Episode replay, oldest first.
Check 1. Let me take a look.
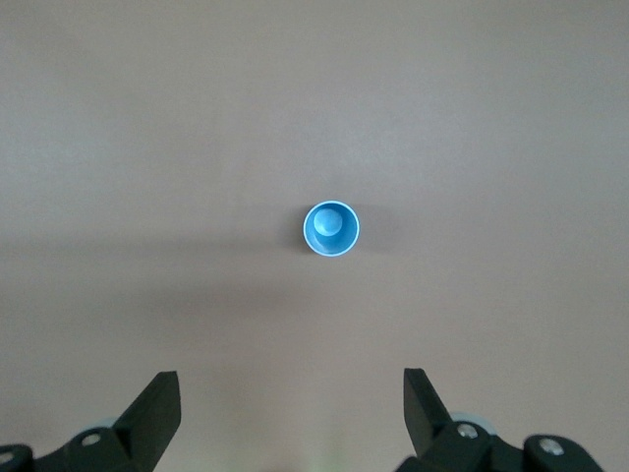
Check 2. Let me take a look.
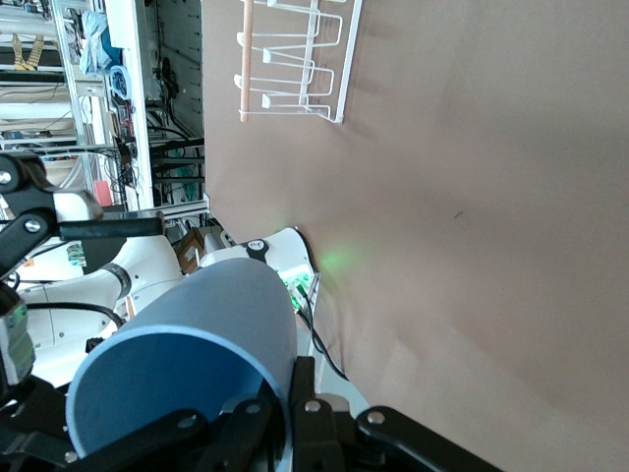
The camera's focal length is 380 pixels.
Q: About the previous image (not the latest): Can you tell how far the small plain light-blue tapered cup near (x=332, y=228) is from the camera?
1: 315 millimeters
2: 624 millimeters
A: 2
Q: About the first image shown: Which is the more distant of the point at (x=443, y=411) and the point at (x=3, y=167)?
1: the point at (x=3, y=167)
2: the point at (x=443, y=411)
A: 1
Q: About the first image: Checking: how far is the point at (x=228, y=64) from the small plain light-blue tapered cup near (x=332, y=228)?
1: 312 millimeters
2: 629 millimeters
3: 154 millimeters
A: 1
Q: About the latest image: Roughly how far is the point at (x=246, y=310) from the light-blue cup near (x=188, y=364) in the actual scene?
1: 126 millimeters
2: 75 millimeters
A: 2
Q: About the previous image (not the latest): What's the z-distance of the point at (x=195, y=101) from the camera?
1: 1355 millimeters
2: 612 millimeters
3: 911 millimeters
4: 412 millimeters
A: 2
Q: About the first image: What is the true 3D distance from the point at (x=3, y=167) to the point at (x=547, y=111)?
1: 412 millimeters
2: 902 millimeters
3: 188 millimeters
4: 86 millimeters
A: 2
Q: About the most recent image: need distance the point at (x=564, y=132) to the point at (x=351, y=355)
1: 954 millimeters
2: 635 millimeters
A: 2
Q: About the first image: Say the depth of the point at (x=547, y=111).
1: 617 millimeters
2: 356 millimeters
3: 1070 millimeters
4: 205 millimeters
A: 1
